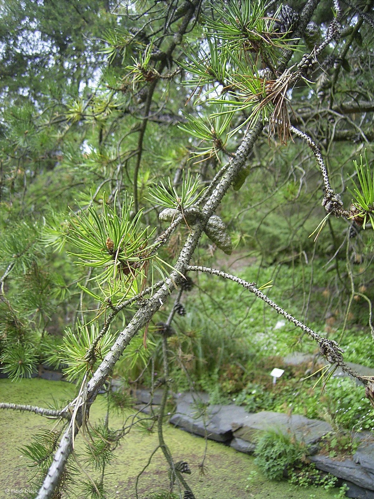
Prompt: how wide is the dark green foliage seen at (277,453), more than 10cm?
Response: Yes.

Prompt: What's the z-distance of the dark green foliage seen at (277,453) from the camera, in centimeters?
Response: 335.9

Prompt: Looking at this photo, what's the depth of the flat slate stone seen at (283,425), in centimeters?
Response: 372.5

